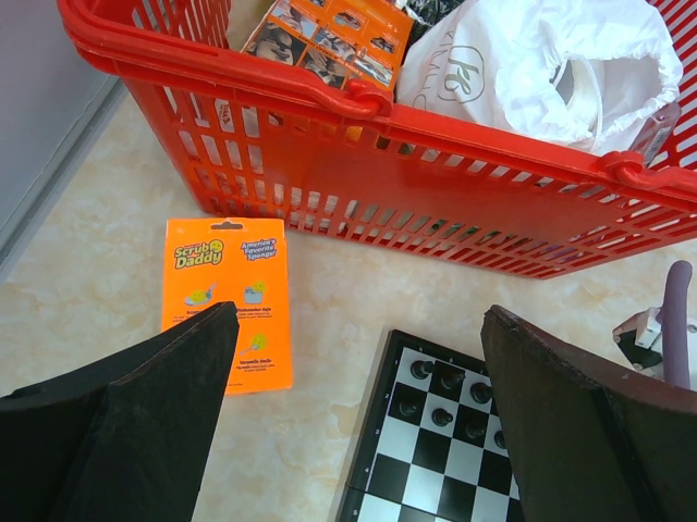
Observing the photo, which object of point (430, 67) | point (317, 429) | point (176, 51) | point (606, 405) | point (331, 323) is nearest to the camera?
point (606, 405)

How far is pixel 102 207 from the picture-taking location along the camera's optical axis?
0.402 m

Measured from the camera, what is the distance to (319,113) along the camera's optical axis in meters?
0.217

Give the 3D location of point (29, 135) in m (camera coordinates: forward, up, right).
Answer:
(0.418, 0.126, -0.322)

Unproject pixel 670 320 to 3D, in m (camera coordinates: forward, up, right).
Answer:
(0.240, -0.034, 0.181)

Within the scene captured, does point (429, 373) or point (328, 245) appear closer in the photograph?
point (429, 373)

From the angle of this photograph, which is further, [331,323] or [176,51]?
[331,323]

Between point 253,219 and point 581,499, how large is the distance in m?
0.343

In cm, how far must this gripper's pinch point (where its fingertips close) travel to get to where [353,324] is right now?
26.9

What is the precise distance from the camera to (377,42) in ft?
1.068

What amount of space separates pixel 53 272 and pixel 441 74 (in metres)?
0.362

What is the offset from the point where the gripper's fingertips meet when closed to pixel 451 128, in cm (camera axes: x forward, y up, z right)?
(7.2, 8.8, 5.0)

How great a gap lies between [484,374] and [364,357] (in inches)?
4.61

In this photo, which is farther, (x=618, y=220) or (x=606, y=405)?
(x=618, y=220)

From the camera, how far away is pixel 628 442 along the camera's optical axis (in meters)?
0.065

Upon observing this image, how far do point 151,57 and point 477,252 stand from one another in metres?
0.328

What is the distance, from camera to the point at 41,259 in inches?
14.70

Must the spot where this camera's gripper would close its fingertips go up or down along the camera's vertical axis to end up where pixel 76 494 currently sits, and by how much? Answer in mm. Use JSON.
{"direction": "down", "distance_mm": 20}

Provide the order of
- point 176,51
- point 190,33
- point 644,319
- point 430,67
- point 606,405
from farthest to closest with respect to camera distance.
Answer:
point 190,33 → point 430,67 → point 644,319 → point 176,51 → point 606,405

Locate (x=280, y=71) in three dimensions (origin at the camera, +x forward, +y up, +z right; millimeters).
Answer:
(200, 90, -35)

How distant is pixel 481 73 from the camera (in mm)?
256

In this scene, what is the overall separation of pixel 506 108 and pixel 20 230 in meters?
0.466

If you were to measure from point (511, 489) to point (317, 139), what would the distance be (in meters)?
0.343

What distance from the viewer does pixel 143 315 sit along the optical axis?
1.232 ft

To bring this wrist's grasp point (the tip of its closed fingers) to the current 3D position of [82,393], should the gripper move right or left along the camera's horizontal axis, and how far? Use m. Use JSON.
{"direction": "left", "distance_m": 0.048}

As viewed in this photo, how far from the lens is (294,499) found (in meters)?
0.352

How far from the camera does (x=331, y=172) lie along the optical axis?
0.979 feet
